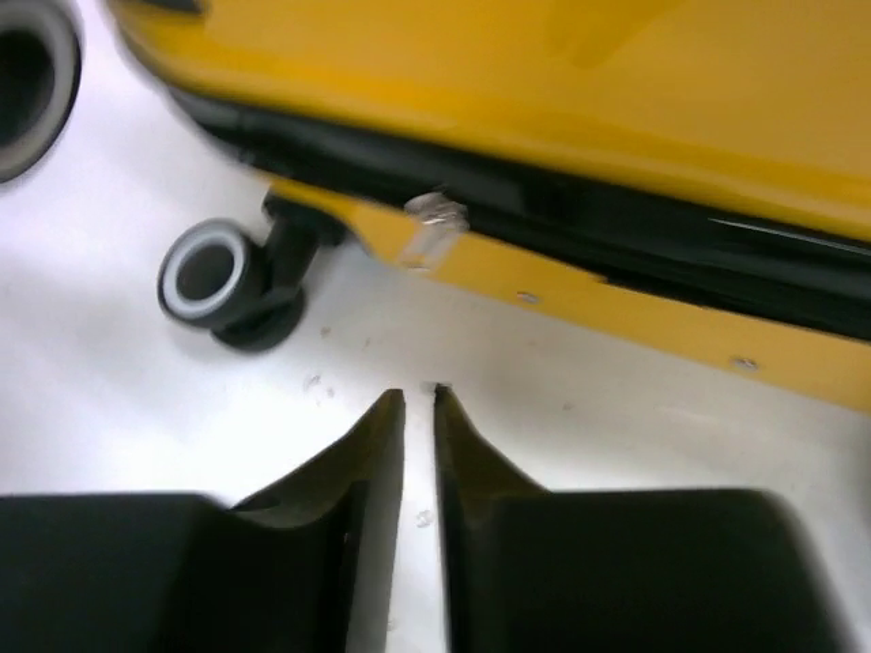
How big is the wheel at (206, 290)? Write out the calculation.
True size: about 5.1 cm
Endpoints: (190, 324), (238, 228)
Apparent size = sqrt((238 - 190)^2 + (324 - 228)^2) = 107 px
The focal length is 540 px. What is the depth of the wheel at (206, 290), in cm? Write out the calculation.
Distance from the camera = focal length * true size / apparent size = 540 * 5.1 / 107 = 25.7 cm
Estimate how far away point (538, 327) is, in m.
0.263
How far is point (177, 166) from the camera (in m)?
0.344
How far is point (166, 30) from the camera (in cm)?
14.4
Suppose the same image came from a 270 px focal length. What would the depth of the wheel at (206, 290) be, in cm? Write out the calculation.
Distance from the camera = focal length * true size / apparent size = 270 * 5.1 / 107 = 12.9 cm
